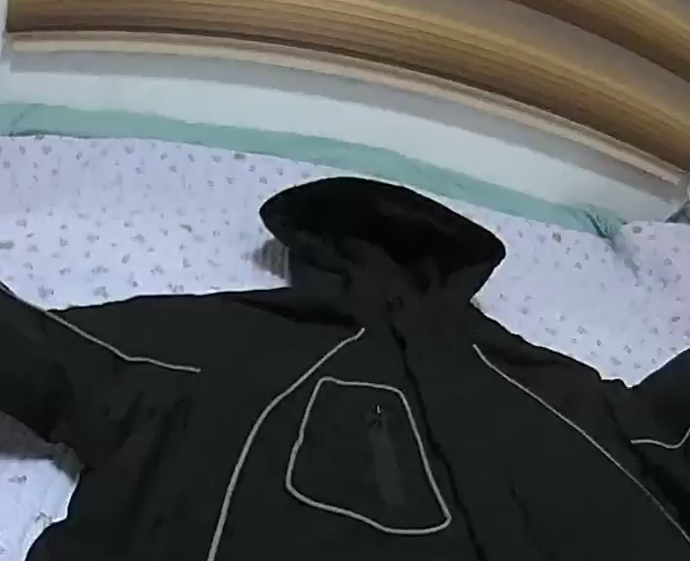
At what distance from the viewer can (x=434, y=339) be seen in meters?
0.481

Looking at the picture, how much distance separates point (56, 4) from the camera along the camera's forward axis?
878 millimetres

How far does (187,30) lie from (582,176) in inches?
28.60

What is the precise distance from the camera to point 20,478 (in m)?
0.287

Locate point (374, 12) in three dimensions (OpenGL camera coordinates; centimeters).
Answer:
(6.6, 44.6, -92.4)

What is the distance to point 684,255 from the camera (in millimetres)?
902

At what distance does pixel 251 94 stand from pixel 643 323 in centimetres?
70.5

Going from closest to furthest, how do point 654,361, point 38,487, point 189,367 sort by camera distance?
point 38,487, point 189,367, point 654,361

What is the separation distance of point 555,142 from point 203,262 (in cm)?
70.7

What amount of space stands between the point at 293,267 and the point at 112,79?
608mm

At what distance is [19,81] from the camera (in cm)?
95.0

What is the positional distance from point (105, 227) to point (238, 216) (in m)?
0.177

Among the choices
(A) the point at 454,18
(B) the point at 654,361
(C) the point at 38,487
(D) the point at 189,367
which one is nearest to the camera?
(C) the point at 38,487

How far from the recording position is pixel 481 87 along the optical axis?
0.977 metres

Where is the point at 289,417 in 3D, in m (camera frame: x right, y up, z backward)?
(-0.034, -0.083, -0.356)

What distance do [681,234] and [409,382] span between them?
754mm

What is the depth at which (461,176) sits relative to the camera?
3.343 ft

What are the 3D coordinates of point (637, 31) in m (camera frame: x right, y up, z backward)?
(0.540, 0.480, -0.936)

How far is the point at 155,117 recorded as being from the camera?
995 mm

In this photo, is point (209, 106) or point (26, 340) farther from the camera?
point (209, 106)

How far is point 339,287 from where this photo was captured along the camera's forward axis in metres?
0.560

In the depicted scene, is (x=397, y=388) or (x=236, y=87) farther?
(x=236, y=87)
